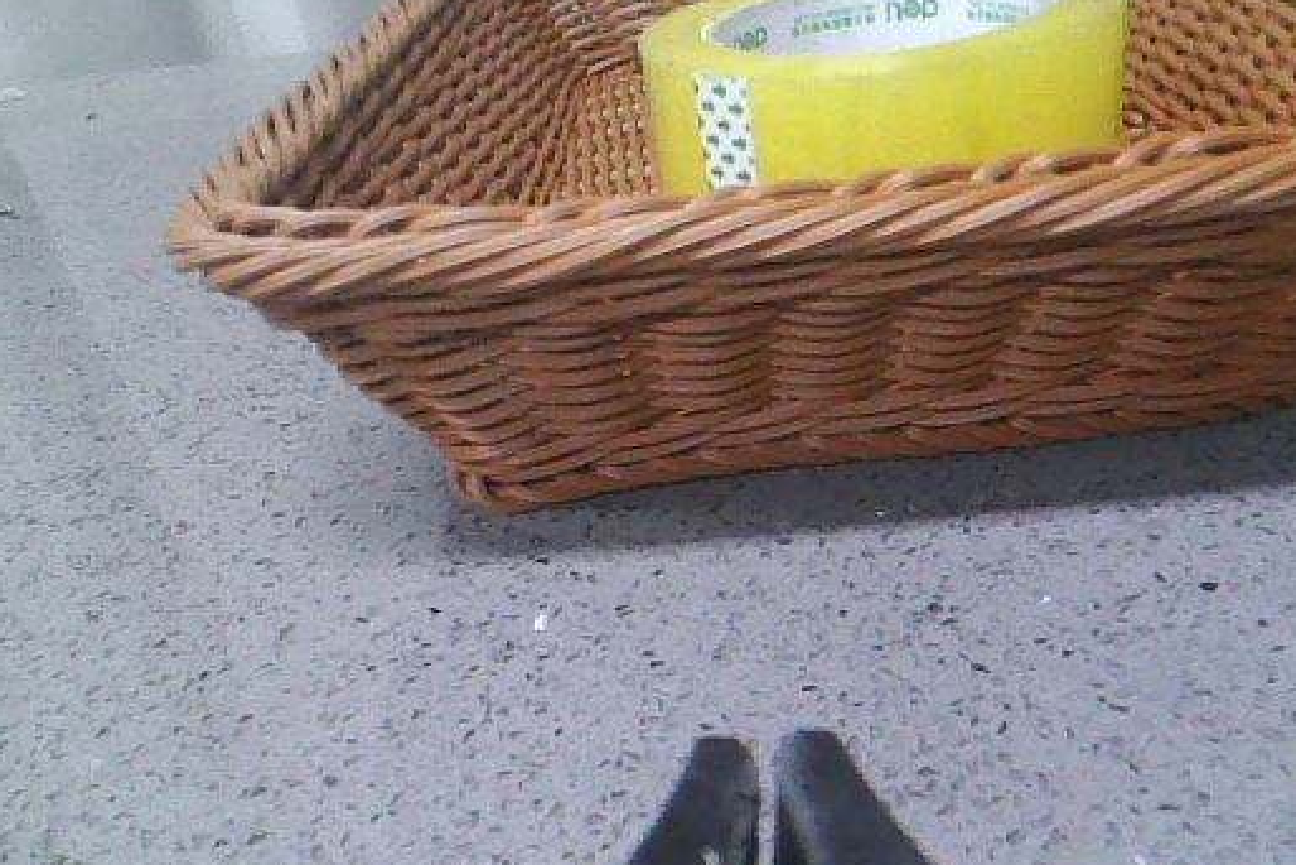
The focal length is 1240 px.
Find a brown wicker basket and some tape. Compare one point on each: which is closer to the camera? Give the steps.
Brown wicker basket: pixel (830, 255), depth ≈ 18.6 cm
Tape: pixel (886, 71), depth ≈ 24.7 cm
Depths: 18.6 < 24.7
Answer: brown wicker basket
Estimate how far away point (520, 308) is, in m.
0.193
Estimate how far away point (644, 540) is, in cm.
23.6
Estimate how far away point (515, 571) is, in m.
0.232
